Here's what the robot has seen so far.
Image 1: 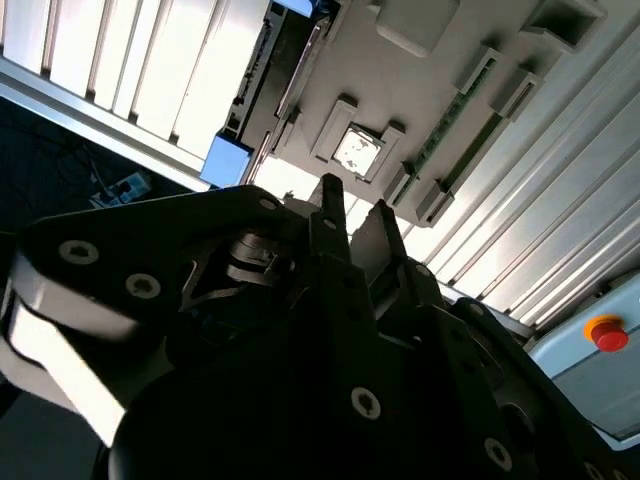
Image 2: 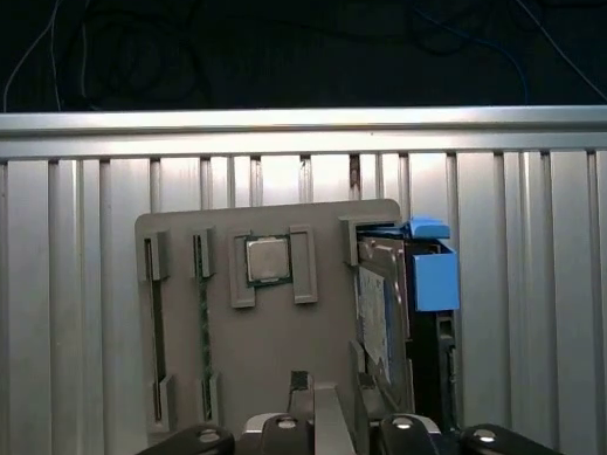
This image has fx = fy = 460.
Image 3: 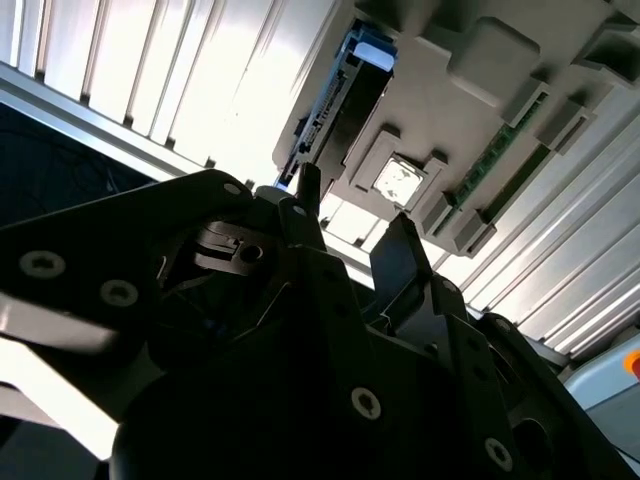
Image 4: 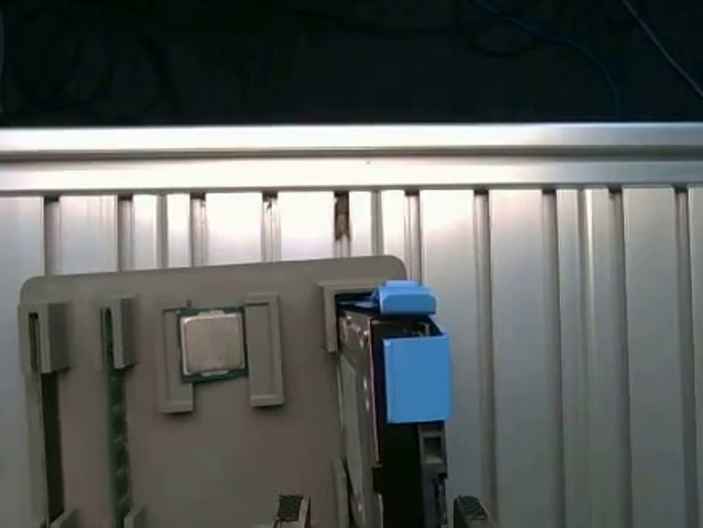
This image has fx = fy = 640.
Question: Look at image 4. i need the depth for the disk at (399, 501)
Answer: The depth is 198 mm.

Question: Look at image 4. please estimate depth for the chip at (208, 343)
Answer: Looks like 334 mm.

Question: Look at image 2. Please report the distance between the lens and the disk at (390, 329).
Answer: 247 mm from the camera.

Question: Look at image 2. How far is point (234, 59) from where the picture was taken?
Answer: Roughly 1206 mm from the viewpoint.

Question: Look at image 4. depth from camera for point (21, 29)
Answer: Somewhere near 1184 mm.

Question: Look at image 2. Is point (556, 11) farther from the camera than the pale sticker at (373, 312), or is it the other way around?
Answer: Point (556, 11) is the more distant one.

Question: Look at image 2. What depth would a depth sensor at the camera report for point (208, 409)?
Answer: 342 mm.

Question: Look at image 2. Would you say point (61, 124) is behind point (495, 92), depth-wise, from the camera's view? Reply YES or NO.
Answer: NO

